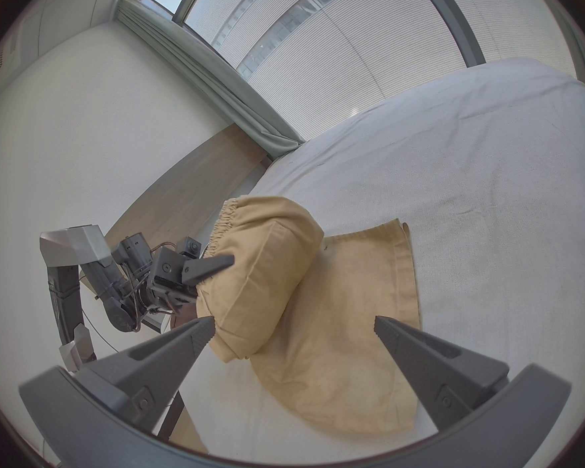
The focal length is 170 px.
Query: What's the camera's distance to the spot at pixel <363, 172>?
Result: About 39.3cm.
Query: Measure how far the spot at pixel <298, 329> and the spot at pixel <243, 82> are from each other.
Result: About 141.5cm.
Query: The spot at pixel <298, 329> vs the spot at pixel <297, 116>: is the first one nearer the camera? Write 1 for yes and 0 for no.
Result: 1
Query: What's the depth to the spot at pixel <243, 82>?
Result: About 92.8cm.
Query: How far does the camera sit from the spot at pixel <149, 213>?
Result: About 77.6cm.
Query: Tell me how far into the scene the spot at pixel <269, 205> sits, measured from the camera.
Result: About 20.1cm.
